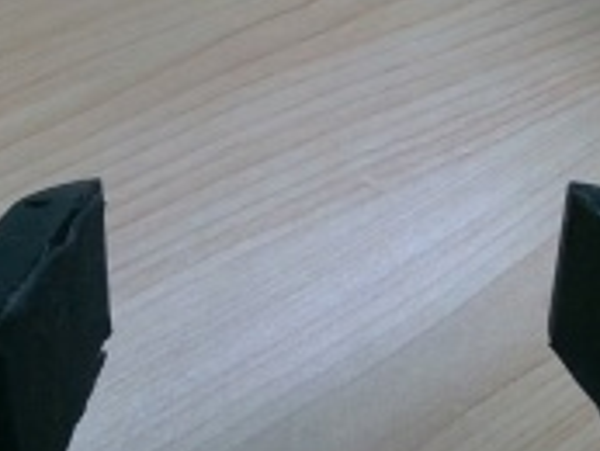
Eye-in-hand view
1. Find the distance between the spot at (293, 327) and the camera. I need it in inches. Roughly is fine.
7 in or so.
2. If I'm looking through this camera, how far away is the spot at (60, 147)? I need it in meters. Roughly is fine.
I'd say 0.21 m.
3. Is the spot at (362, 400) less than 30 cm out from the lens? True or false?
true
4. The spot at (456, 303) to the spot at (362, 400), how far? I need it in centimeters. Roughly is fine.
I'd say 3 cm.
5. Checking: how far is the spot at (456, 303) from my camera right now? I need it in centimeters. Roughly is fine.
About 18 cm.
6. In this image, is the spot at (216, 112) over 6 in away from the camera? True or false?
true
